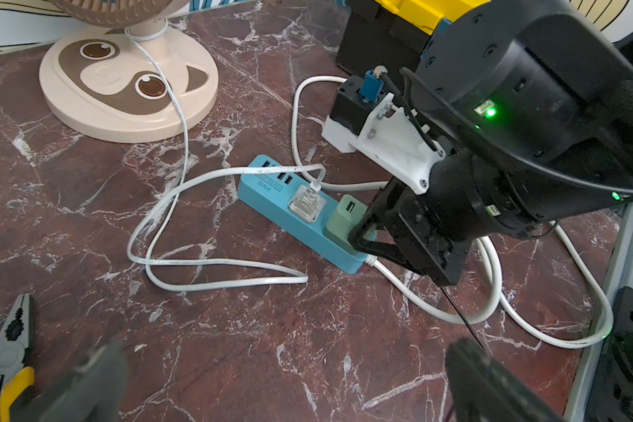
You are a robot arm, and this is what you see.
what sideways move puts the gripper in line with the yellow-handled pliers at 1,391? (in mm) No need to be exact. Answer: Probably 199 mm left.
Along the direction of approach, how far does the power strip at 267,192 lie ahead of the tips? (in mm) No need to be exact. Answer: 253 mm more.
Before grasping, in my camera's picture, do I need to go up or down to point straight at the yellow-handled pliers at 1,391? Answer: That's a move down.
How far away does the yellow-handled pliers at 1,391 sit from the point where this was shot? (in mm) No need to be exact. Answer: Somewhere near 235 mm.
can u tell if the power strip at 267,192 is left or right of gripper Answer: Left, I think.
